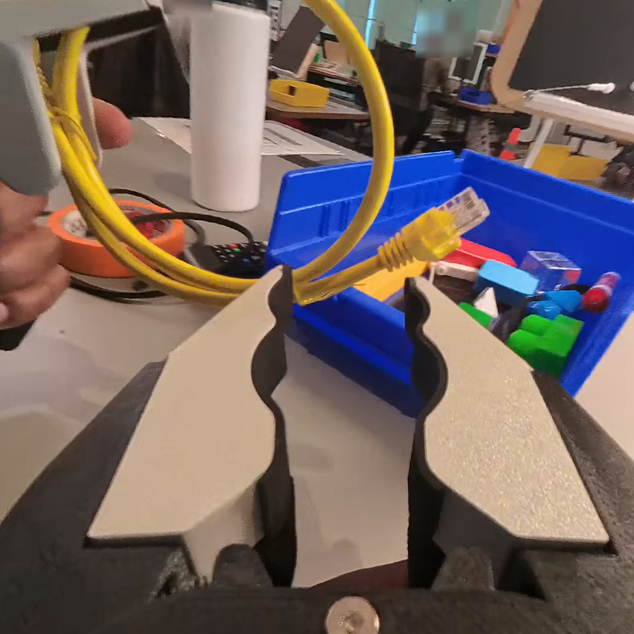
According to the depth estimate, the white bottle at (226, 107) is 435 mm from the camera.
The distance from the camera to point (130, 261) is 180 mm.
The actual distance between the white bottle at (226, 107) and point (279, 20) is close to 3677 mm.
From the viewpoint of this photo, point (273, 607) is 52 mm away.
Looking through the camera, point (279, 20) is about 3462 mm away.
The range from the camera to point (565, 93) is 532 mm.
